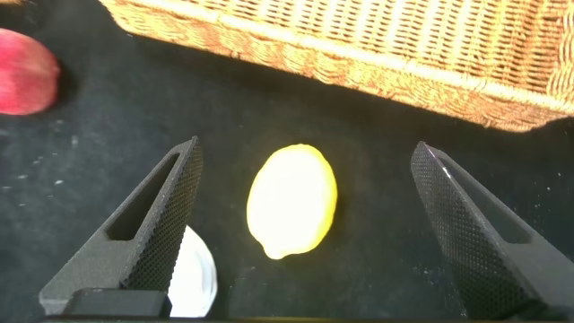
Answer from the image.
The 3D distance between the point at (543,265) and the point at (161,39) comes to 29.5 cm.
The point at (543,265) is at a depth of 7.1 cm.
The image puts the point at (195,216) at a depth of 25.7 cm.
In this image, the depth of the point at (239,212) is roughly 25.4 cm.
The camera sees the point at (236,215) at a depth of 25.4 cm.
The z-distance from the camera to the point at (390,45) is 24.9 cm.
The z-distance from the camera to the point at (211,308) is 25.1 cm.
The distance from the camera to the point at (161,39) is 26.3 cm.
